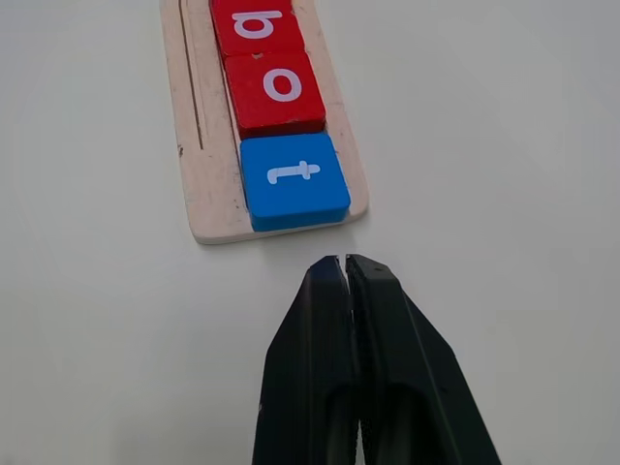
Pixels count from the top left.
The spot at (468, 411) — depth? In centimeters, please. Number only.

5.9

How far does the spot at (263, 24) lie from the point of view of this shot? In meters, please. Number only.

0.141

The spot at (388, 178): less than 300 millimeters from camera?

Yes.

